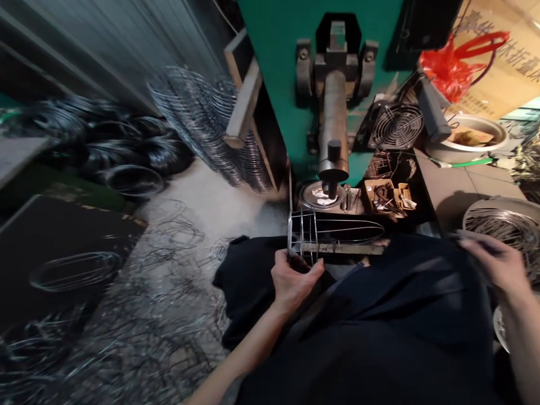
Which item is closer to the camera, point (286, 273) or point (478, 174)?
point (286, 273)

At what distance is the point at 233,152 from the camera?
0.959 meters

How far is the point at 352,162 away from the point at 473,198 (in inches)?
21.69

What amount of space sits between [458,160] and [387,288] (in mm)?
777

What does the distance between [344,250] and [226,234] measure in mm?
681

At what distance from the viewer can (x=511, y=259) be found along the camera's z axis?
17.9cm

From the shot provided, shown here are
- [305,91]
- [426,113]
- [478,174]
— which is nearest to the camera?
[426,113]

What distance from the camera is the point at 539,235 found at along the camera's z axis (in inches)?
14.23

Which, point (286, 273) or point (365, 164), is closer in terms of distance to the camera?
point (286, 273)

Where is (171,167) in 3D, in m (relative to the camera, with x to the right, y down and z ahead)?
(-0.578, -0.292, 1.362)

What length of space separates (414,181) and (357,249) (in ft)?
1.663

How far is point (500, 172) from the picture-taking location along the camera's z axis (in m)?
0.518

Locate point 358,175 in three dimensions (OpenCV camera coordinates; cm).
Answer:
(41.5, -17.4, 76.9)

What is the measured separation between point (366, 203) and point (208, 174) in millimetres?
1085

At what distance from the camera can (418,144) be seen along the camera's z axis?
66.3 centimetres

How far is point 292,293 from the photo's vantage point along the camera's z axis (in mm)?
305

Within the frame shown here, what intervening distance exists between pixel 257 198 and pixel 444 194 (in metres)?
1.016

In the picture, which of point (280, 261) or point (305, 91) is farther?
point (305, 91)

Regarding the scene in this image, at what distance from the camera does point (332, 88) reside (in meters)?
0.294

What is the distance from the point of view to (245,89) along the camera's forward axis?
40.3cm

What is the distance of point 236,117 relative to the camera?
0.378 meters

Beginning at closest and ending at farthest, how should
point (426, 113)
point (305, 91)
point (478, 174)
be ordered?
point (426, 113) → point (305, 91) → point (478, 174)

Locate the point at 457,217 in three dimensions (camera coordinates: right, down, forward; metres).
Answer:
(0.707, 0.076, 0.495)
